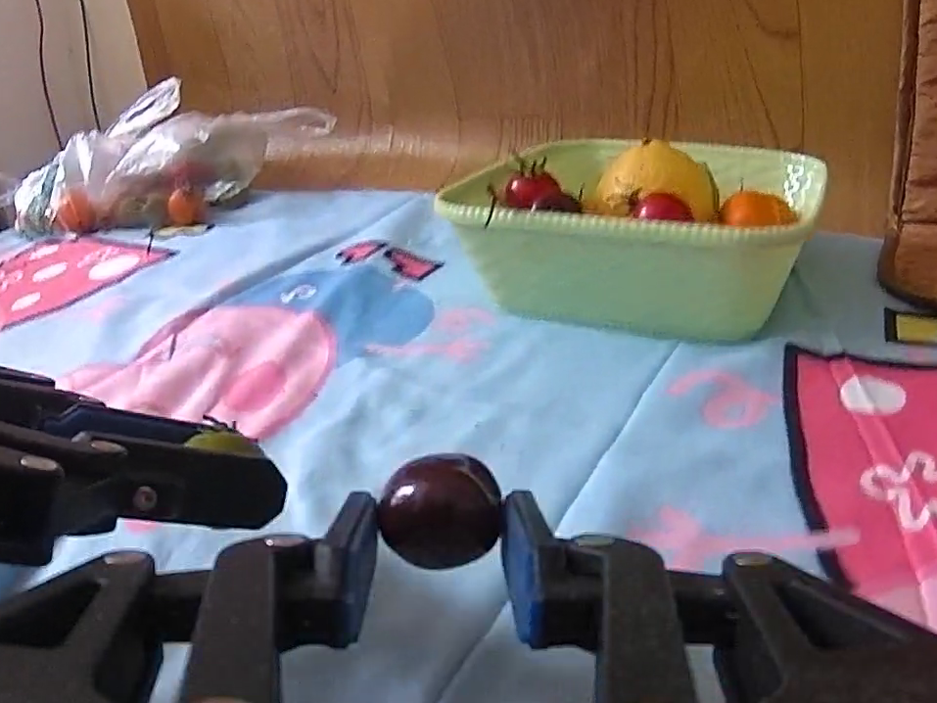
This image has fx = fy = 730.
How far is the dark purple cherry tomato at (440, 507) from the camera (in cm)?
14.5
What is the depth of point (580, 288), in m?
0.303
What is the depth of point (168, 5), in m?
0.678
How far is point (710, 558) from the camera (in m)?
0.182
